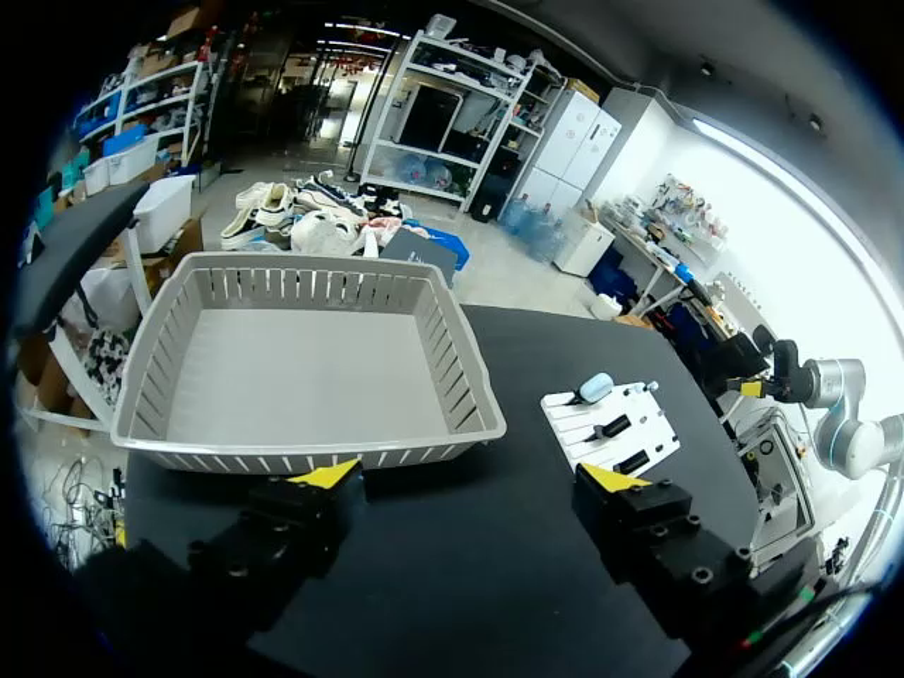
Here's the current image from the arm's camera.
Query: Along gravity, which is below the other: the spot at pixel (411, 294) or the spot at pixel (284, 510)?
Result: The spot at pixel (411, 294)
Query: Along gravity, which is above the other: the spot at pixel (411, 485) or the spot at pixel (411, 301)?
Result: The spot at pixel (411, 301)
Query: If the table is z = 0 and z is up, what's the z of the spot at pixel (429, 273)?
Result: 0.07 m
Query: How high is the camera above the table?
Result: 0.27 m
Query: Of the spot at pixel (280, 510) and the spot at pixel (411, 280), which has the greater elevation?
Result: The spot at pixel (280, 510)
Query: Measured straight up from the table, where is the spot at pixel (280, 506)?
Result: 0.18 m
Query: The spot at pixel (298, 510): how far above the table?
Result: 0.19 m
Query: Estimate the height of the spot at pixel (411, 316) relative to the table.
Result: 0.00 m
